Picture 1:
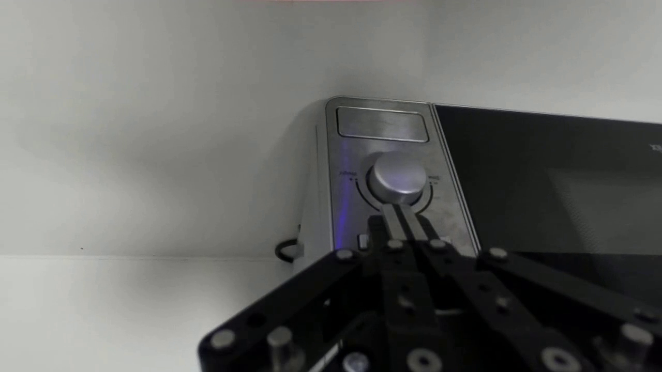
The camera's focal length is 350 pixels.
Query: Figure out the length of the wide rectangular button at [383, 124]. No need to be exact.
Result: 6 cm end to end.
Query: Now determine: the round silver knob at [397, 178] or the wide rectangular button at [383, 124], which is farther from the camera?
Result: Probably the wide rectangular button.
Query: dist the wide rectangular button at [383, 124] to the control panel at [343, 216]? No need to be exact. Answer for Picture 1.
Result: That's roughly 8 cm.
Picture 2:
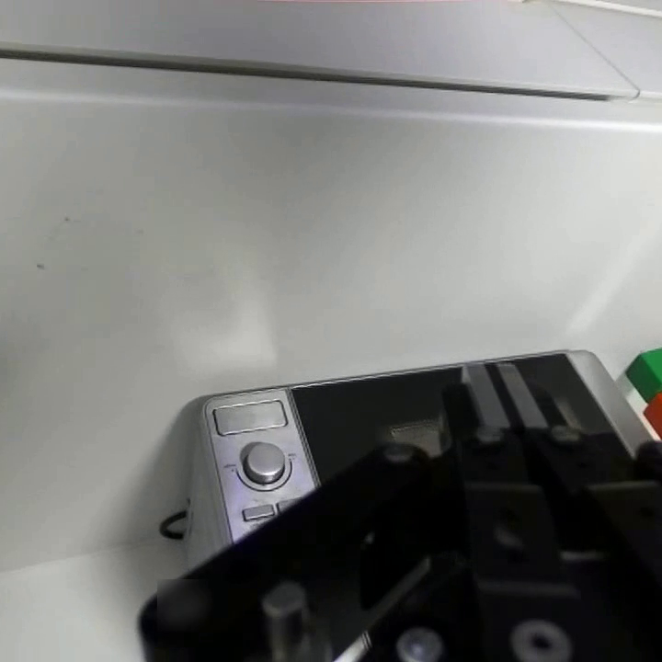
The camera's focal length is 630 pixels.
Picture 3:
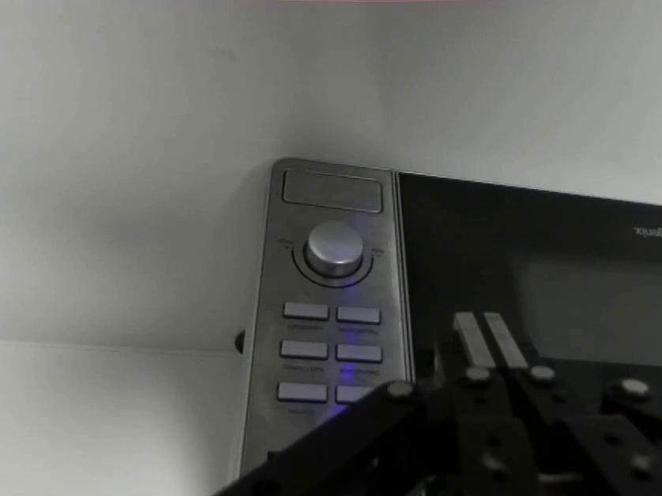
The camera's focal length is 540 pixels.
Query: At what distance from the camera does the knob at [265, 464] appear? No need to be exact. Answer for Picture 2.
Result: I'd say 50 cm.
